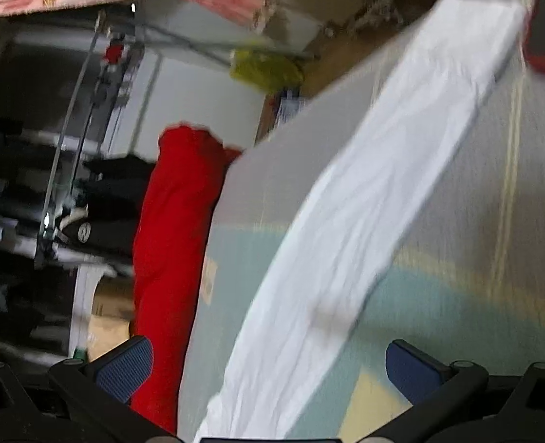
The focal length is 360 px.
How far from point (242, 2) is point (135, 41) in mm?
962

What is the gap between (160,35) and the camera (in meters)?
1.964

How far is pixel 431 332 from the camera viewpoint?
0.402 feet

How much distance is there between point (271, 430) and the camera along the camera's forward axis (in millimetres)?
222

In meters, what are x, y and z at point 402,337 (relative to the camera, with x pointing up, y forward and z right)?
(-0.047, 0.136, 0.054)

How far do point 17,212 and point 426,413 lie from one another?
2.529m

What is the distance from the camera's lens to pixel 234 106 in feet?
7.980

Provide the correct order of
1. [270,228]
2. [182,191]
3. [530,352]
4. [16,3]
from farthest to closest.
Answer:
[16,3]
[182,191]
[270,228]
[530,352]

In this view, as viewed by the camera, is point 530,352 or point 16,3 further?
point 16,3

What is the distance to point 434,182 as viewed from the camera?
0.144m

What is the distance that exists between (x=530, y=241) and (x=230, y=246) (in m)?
0.418

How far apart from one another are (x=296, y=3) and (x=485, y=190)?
1577mm

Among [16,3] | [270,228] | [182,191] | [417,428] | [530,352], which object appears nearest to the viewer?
[417,428]

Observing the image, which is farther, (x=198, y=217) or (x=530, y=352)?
(x=198, y=217)

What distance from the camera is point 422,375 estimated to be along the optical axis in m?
0.097

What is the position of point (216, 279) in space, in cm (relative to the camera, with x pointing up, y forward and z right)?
(-8.4, 52.5, -8.3)

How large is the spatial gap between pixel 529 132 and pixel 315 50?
194.8 cm

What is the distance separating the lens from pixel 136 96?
2276 mm

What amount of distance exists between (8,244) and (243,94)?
6.506 feet

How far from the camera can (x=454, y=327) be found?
113 mm

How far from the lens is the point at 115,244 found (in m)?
1.362

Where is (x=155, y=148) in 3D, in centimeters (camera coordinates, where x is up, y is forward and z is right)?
(49.7, 229.8, -77.7)

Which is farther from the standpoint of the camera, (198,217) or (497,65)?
(198,217)
